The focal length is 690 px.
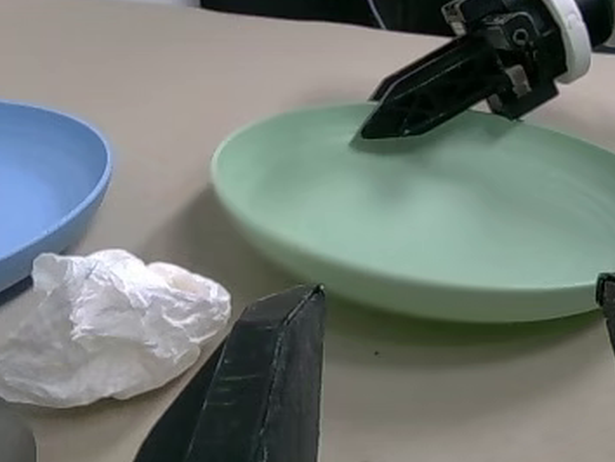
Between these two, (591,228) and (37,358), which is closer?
(37,358)

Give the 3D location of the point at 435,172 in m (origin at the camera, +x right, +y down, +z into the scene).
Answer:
(0.063, -0.029, 0.332)

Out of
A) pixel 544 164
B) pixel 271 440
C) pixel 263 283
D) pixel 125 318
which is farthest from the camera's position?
pixel 544 164

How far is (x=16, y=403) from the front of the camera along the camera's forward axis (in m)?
0.207

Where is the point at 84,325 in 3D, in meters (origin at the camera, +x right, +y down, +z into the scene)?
(-0.059, 0.025, 0.191)

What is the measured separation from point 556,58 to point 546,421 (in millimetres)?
194

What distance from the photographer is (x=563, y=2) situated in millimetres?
310

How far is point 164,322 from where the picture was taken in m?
0.202

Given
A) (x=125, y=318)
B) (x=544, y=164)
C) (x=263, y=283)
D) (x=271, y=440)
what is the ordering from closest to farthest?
(x=271, y=440)
(x=125, y=318)
(x=263, y=283)
(x=544, y=164)

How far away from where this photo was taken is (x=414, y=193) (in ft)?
1.034

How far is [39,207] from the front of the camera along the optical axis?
30.4 centimetres

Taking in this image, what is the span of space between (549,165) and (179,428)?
287mm

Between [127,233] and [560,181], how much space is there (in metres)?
0.195

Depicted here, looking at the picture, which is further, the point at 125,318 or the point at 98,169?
the point at 98,169

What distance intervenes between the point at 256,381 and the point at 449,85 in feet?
0.909

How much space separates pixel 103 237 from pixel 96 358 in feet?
0.333

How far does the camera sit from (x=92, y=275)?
187mm

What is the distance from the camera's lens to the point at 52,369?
0.196 meters

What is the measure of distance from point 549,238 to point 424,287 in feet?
0.326

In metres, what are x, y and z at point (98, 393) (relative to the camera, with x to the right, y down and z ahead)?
(-0.058, 0.046, 0.200)

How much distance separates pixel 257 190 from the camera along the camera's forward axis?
299 millimetres

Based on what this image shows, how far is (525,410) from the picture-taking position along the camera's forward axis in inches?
7.89
